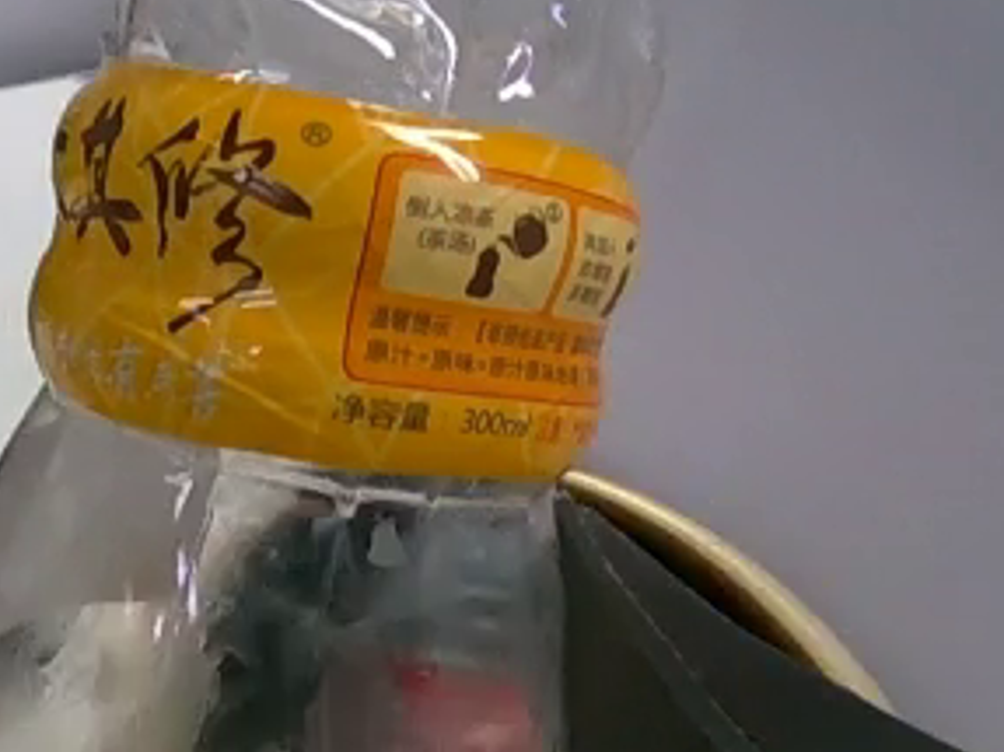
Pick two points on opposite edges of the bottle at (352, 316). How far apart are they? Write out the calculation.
Physical size ≈ 5.0 cm
Endpoints: (37, 273), (602, 351)
Apparent size = √((602 − 37)² + (351 − 273)²) = 570 px
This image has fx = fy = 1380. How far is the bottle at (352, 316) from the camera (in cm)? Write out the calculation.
Distance = focal length × physical size / apparent size = 1380 × 5.0 / 570 = 12.1 cm
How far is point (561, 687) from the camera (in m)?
0.131
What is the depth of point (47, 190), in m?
0.836
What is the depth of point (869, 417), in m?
0.675
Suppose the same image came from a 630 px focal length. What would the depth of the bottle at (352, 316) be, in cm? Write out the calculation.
Distance = focal length × physical size / apparent size = 630 × 5.0 / 570 = 5.5 cm
